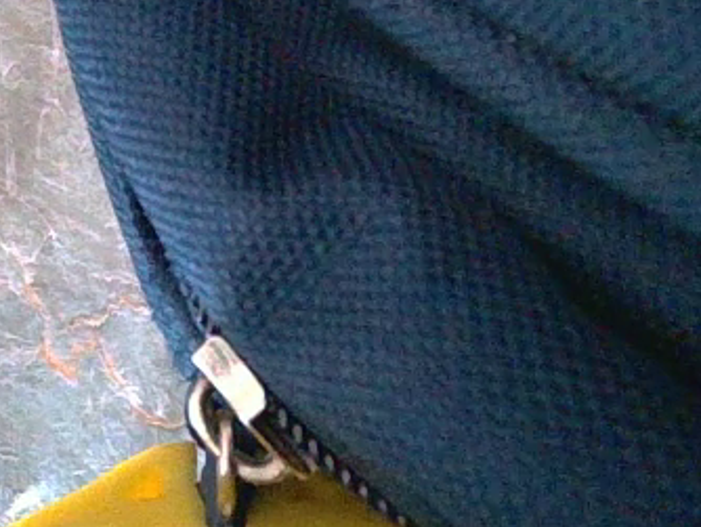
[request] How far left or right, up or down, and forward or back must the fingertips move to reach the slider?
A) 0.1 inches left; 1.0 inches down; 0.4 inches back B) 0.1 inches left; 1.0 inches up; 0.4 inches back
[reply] B
